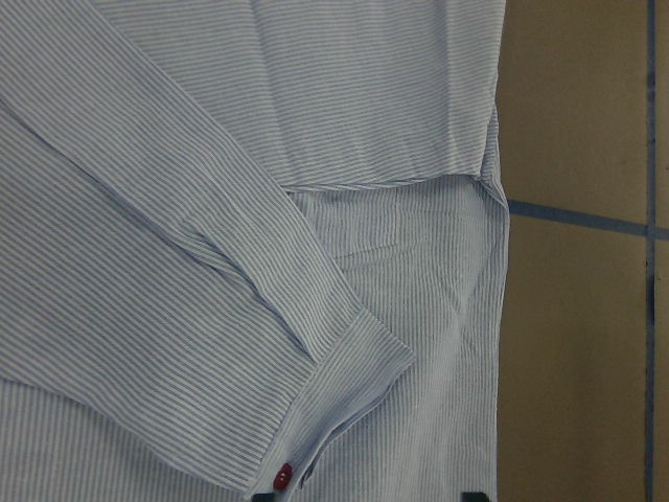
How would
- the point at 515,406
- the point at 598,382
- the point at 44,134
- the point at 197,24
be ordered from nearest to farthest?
the point at 44,134 < the point at 197,24 < the point at 515,406 < the point at 598,382

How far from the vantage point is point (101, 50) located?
21.9 cm

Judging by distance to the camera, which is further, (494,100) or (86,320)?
(494,100)

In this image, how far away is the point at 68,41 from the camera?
214mm

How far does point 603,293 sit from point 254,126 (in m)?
0.285

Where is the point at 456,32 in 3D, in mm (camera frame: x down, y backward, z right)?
(-135, -296, 74)

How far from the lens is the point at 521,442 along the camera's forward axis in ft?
1.058

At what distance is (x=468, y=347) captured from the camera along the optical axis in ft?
0.983

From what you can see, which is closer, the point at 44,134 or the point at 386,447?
the point at 44,134

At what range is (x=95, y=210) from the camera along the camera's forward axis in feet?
0.694

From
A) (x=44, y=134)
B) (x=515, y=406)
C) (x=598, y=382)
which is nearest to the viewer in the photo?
(x=44, y=134)

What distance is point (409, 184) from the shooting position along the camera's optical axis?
0.939ft

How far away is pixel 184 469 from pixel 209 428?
0.019m

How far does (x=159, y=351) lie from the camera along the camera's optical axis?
21.5 cm

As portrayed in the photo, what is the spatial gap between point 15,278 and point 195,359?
0.265ft

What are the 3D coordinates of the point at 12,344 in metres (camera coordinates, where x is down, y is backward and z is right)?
(0.037, -0.196, -0.130)

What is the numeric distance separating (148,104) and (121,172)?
3.6 cm

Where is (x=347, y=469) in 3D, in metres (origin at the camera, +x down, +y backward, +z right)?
(0.113, -0.255, 0.007)

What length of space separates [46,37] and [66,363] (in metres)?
0.141

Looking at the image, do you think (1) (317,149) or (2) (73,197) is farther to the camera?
(1) (317,149)

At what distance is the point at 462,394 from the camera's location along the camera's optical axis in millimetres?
297

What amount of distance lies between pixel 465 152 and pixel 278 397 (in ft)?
0.581

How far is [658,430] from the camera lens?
381 millimetres
